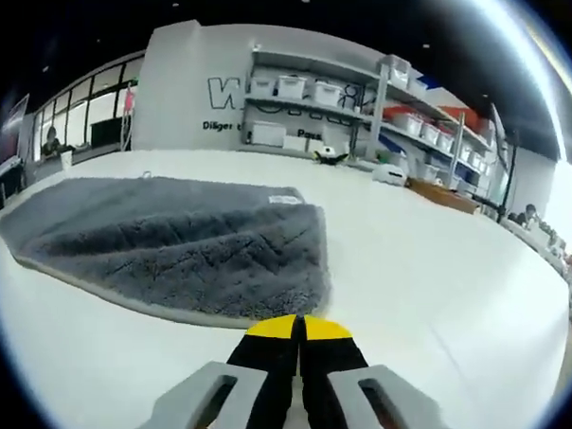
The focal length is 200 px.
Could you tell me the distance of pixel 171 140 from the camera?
2342mm

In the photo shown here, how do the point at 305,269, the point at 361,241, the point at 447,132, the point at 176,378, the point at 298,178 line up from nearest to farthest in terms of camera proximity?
the point at 176,378 < the point at 305,269 < the point at 361,241 < the point at 298,178 < the point at 447,132

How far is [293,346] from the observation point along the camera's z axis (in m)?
0.07

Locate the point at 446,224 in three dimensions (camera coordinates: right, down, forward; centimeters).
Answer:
(41.1, 2.0, 39.3)

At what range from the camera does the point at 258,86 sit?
186.1 centimetres

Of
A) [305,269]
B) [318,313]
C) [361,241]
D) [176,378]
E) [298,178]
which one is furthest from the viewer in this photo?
[298,178]

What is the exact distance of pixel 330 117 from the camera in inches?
96.66

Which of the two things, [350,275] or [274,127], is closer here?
[350,275]

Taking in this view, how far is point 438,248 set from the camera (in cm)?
25.6

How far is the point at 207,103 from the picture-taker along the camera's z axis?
224.2 cm

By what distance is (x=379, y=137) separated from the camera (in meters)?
2.61

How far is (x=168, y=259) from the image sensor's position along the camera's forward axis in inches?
5.38

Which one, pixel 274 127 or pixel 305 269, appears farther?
pixel 274 127

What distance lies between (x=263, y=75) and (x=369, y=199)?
8.206ft

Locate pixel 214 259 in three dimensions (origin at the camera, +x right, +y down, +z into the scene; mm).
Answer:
(-55, 33, 144)

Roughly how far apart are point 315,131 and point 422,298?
2685 millimetres

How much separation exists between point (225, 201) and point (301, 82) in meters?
1.95

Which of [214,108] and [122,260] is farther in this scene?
[214,108]

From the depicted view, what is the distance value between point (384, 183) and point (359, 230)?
60.4cm

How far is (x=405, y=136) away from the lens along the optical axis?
2523 millimetres

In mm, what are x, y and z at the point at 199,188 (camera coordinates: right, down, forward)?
(-148, -45, 319)

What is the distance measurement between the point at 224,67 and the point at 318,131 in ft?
5.21

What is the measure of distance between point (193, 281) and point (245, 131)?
261.3 centimetres
